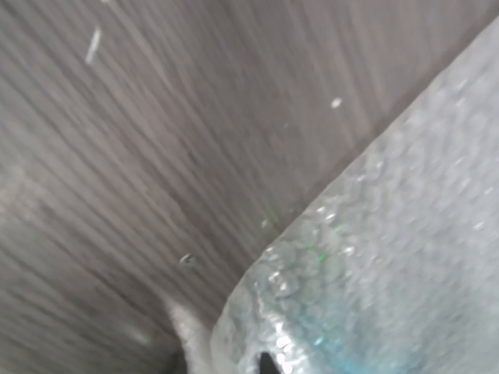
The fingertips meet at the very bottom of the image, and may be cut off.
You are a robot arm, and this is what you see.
How far ahead, along the approach direction, is the bubble wrap at (417,301) from the gripper fingers? (Unit: inches) Just the number.

1.3

lateral offset of the bubble wrap at (417,301) from the gripper fingers? (Unit: inches)

right by 3.6

